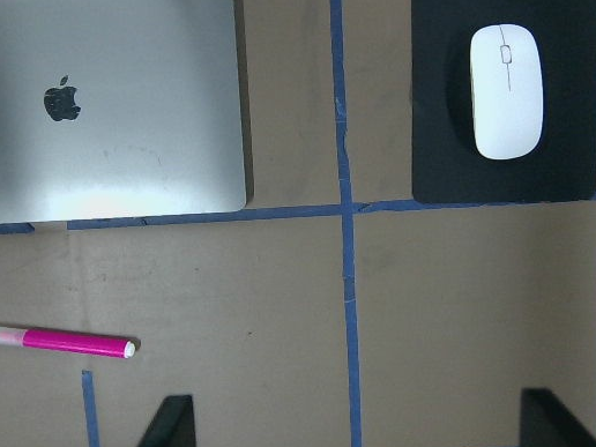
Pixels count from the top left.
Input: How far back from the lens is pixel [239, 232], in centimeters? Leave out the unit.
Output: 48.3
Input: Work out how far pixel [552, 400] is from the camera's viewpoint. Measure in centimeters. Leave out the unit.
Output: 13.5
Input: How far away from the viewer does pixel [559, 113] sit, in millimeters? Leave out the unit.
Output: 460
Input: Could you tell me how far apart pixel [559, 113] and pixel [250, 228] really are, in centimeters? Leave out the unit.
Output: 29.0
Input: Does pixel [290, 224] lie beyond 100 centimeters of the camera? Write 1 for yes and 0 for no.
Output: 0
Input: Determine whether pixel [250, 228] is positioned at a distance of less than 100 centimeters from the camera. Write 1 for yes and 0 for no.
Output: 1
